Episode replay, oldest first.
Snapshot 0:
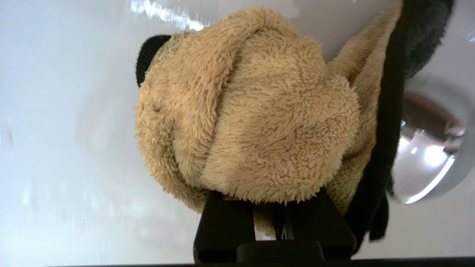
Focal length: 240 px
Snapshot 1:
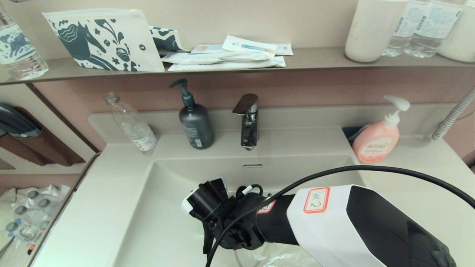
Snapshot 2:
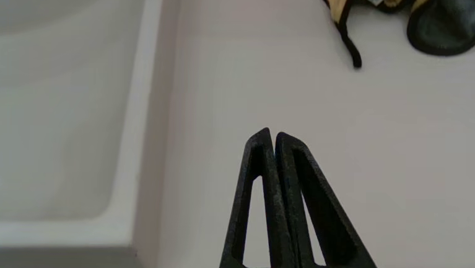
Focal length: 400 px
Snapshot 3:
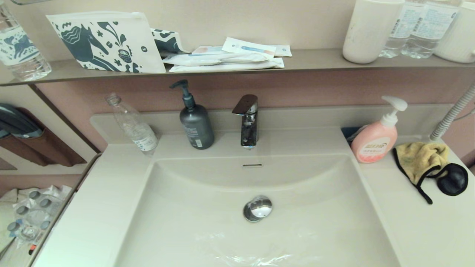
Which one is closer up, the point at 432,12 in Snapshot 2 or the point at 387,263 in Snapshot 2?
The point at 387,263 in Snapshot 2

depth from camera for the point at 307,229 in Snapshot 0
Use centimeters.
Roughly 7.4 centimeters

